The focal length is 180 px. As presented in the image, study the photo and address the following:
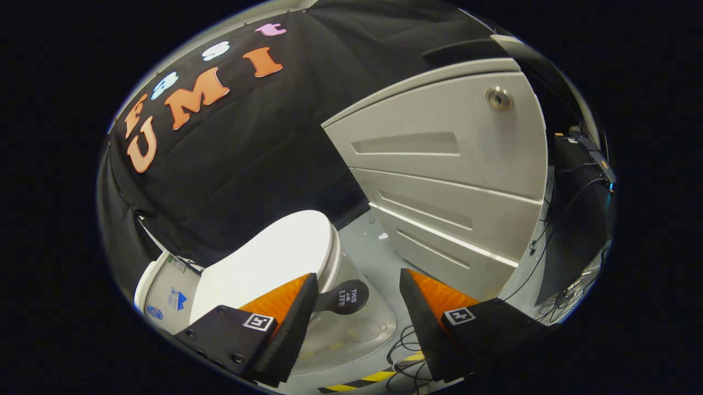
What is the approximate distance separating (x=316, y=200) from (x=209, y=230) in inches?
30.92

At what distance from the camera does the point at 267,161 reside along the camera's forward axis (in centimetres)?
87.4

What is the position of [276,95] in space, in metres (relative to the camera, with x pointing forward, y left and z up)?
(0.717, 0.428, 0.667)

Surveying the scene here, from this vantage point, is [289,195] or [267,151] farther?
[289,195]

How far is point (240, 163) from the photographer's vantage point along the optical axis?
2.636 feet

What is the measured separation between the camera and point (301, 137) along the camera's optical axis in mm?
898

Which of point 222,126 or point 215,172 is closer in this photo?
point 222,126

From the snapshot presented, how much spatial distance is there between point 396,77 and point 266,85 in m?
0.736

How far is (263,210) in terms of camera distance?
1.001 meters

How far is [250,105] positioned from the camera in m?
0.677

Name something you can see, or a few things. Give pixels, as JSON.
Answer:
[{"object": "tank", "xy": [162, 296]}, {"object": "grey drawer cabinet", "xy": [450, 180]}, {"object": "yellow-black striped strip", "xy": [368, 379]}]

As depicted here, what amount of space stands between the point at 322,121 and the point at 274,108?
11.22 inches

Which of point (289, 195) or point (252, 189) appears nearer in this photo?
point (252, 189)

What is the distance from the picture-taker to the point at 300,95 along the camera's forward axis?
77.3cm

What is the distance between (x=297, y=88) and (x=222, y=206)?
89.4 centimetres

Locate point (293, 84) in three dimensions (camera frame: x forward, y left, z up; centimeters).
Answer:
(72.0, 34.6, 75.5)

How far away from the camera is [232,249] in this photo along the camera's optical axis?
101.2cm

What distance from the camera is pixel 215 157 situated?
713 mm
